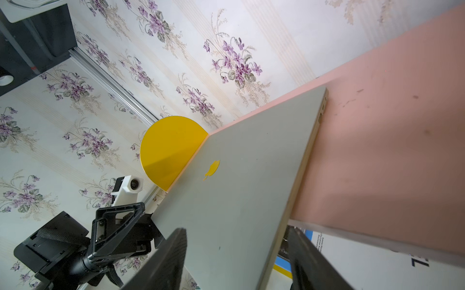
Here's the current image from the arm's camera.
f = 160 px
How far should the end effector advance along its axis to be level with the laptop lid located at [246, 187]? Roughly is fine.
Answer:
6 cm
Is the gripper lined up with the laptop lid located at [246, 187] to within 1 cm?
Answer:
no
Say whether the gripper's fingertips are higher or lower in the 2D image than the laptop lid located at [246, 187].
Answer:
lower
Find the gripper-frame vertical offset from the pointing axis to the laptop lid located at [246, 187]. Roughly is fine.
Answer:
2 cm down
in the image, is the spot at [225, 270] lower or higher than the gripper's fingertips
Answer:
lower
